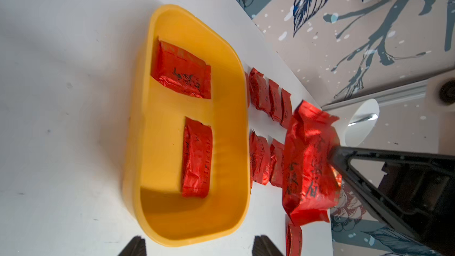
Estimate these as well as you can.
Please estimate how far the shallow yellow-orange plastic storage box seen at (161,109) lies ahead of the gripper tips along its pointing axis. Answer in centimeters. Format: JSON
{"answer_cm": 17.6}
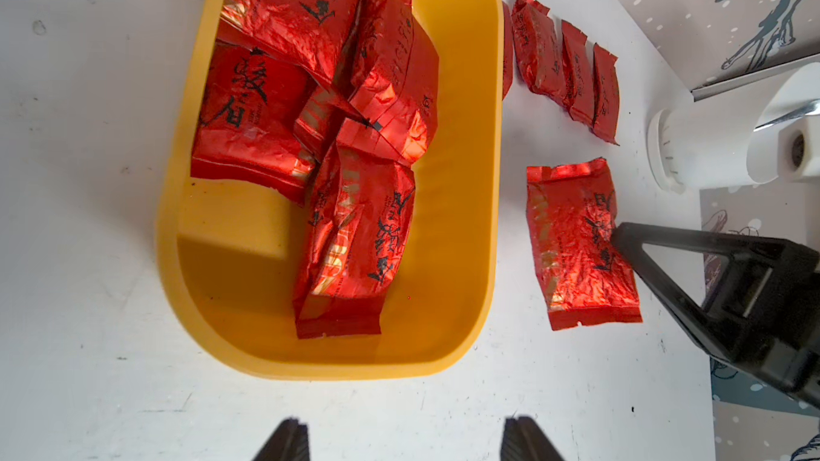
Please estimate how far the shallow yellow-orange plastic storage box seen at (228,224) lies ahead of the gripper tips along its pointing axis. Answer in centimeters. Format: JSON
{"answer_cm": 11.0}
